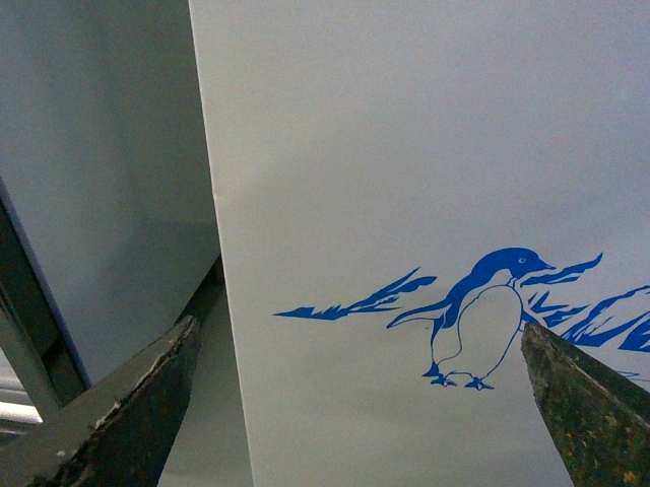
how far away is the dark post near (25, 294) from the camera in this shot -> 401 millimeters.
Measure how far the dark post near (25, 294) and the penguin decal near (483, 315) are from each other. -> 426 millimeters.
i need the depth for the penguin decal near (483, 315) -> 273 millimeters.
